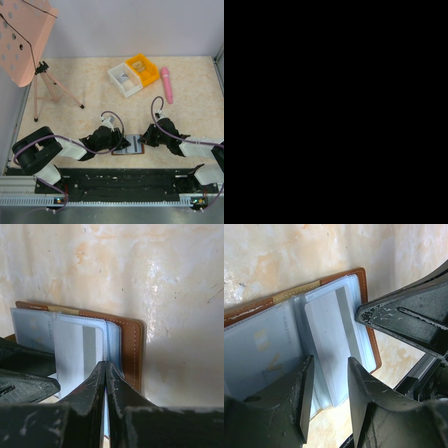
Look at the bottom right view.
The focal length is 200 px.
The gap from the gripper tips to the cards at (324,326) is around 2.7 cm.
